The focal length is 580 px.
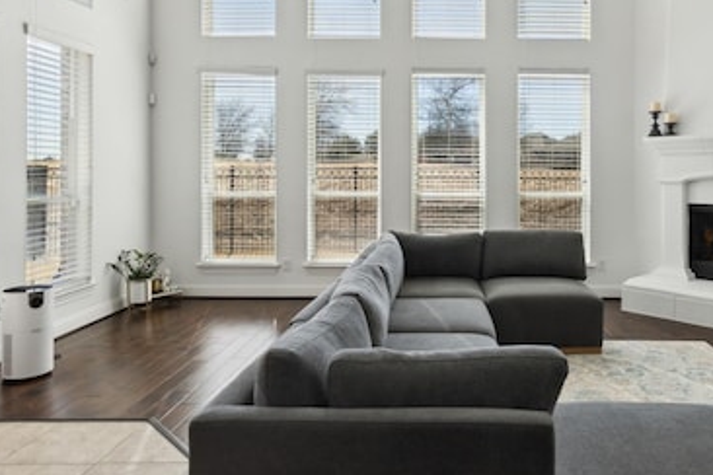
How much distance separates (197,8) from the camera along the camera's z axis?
644cm

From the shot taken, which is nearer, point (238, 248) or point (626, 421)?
point (626, 421)

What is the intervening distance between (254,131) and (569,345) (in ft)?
13.5

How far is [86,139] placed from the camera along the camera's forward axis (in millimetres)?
5607

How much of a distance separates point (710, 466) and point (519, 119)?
16.0 ft

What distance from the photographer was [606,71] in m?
5.86

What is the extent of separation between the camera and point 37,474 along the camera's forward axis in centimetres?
304

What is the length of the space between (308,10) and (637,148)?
155 inches

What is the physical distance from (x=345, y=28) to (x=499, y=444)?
18.2 feet

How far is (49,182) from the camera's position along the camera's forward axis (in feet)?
17.2

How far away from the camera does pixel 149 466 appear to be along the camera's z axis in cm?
304

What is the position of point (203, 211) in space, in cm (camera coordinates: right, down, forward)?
(-163, -32, 666)

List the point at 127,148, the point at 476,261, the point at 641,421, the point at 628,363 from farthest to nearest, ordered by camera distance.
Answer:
the point at 127,148 > the point at 476,261 > the point at 628,363 > the point at 641,421

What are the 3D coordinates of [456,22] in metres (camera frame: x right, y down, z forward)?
(1.12, -2.39, 6.08)

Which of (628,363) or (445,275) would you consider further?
(445,275)

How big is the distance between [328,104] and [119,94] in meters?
2.06

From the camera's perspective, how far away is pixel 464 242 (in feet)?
16.2

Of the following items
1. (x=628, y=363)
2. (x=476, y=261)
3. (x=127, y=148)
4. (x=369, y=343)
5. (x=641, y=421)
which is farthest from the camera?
(x=127, y=148)

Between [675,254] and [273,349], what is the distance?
4.84 meters

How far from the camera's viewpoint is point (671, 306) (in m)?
5.10

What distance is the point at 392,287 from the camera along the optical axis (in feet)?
12.5

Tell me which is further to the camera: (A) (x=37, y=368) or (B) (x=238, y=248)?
(B) (x=238, y=248)

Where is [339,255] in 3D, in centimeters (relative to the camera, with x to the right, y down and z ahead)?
(-15, 18, 656)
